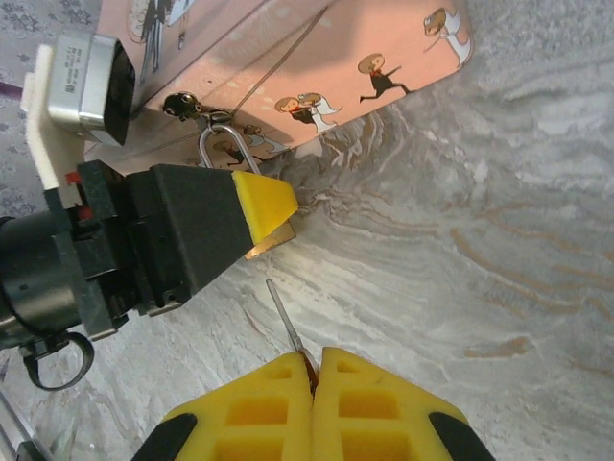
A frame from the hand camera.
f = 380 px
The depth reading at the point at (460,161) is 164 millimeters.
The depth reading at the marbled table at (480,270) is 149 millimeters.
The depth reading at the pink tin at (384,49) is 153 millimeters.
